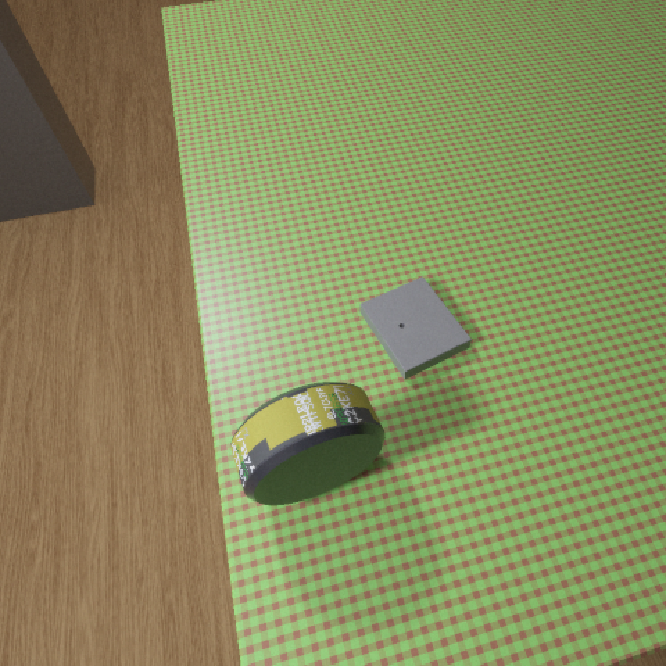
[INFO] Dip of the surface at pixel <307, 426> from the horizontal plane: 0°
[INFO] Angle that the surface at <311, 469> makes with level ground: 90°
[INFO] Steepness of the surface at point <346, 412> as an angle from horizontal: 32°
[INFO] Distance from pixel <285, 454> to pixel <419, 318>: 16.9 cm
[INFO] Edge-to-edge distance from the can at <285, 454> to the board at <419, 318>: 5.0 cm
